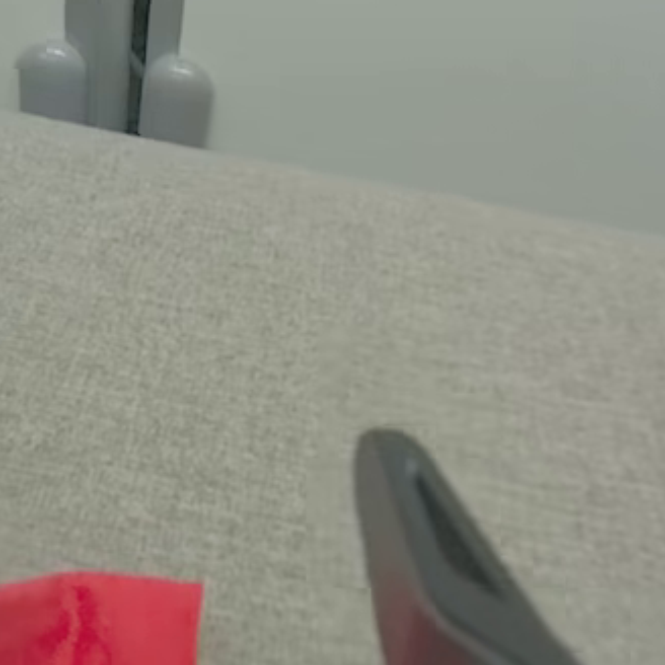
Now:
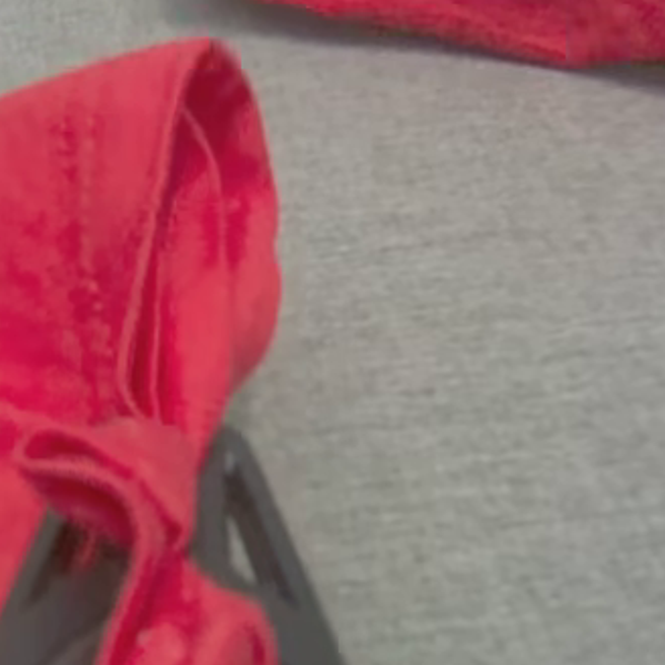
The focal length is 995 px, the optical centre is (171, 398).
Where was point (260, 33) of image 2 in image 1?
out of view
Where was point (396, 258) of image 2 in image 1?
out of view
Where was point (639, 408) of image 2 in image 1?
out of view
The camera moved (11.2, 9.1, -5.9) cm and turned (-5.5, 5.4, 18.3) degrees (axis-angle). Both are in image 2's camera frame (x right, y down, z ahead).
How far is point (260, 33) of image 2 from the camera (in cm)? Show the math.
Match in image 1: out of view, so can't triangulate
Estimated depth ≈ 21.0 cm
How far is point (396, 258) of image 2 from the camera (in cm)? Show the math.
Match in image 1: out of view, so can't triangulate
Estimated depth ≈ 16.8 cm
